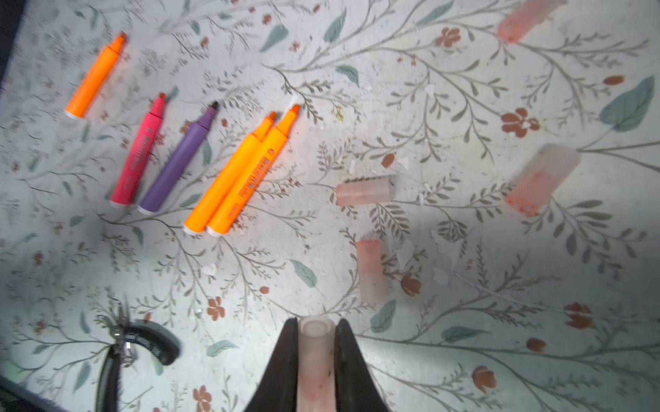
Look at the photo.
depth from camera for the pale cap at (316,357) around 7.8 cm
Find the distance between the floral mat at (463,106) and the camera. around 15.5 cm
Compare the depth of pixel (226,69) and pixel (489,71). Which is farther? pixel (226,69)
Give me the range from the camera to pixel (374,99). around 17.6 cm
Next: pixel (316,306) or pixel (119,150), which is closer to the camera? pixel (316,306)
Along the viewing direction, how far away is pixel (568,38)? around 14.2 cm
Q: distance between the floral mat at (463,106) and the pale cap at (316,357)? around 16.5 cm
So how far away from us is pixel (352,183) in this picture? around 16.0 cm
